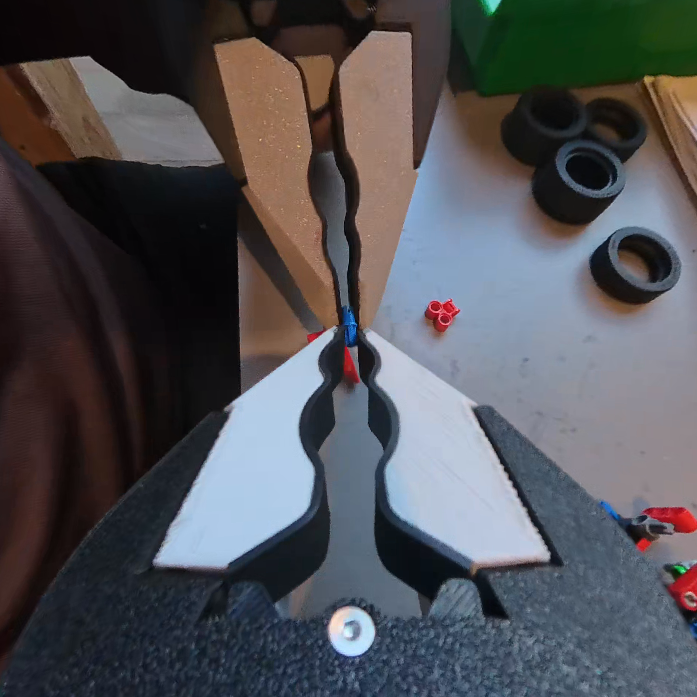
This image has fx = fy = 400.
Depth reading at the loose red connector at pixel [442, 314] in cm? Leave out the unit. 20.7
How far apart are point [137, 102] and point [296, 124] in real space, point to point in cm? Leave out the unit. 128.5
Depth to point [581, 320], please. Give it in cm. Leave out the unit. 22.0
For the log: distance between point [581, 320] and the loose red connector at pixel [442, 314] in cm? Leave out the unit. 8.1
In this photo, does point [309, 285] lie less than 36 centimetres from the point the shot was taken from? Yes.
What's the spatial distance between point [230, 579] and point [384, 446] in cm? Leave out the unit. 5.3
